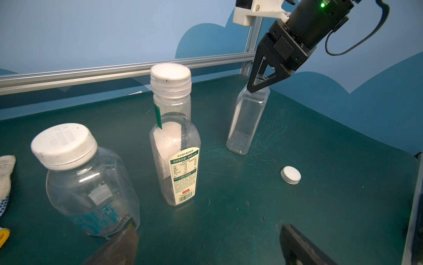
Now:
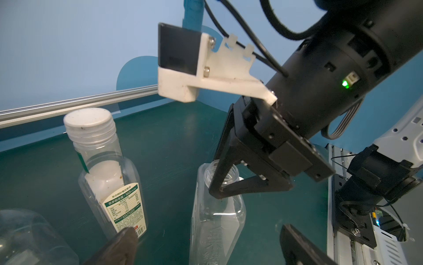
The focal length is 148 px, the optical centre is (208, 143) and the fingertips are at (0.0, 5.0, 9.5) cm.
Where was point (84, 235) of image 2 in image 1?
[143, 185]
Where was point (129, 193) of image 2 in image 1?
[190, 156]
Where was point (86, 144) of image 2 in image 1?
[166, 99]
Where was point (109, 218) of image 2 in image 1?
[171, 175]
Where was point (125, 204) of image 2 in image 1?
[185, 166]
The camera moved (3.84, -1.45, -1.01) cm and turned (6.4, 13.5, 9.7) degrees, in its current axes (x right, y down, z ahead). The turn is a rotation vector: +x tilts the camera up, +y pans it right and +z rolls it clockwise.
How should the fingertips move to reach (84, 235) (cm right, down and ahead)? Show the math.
In image 1: (143, 185)
Lens distortion: small
Without the rotation = (143, 185) rotated by (-6.4, -13.5, -9.7) degrees = (103, 227)
Parallax in x = 103 - 84 = 19 px
Pixels from centre = 103 - 208 = -105 px
Depth = (focal length * move right - pixels from centre * move ahead) / parallax = (148 * 3.84 - (-105) * (-1.01)) / 19 = (568.32 - 106.05) / 19 = 462.27 / 19 = 24.3 cm
Right of the camera: about -20.5 cm
Down from the camera: about 14.0 cm
From the fingertips = (right, down, depth) - fingertips = (-20.5, 14.0, 24.3) - (0.0, 5.0, 9.5) = (-20.5, 9.0, 14.8) cm
Is that point where the fingertips would close? no
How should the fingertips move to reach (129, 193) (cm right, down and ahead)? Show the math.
In image 1: (190, 156)
Lens distortion: small
Without the rotation = (190, 156) rotated by (-6.4, -13.5, -9.7) degrees = (157, 180)
Parallax in x = 157 - 129 = 28 px
Pixels from centre = 157 - 208 = -51 px
Depth = (focal length * move right - pixels from centre * move ahead) / parallax = (148 * 3.84 - (-51) * (-1.01)) / 28 = (568.32 - 51.51) / 28 = 516.81 / 28 = 18.5 cm
Right of the camera: about -9.9 cm
Down from the camera: about 5.7 cm
From the fingertips = (right, down, depth) - fingertips = (-9.9, 5.7, 18.5) - (0.0, 5.0, 9.5) = (-9.9, 0.7, 9.0) cm
Is that point where the fingertips would close? no
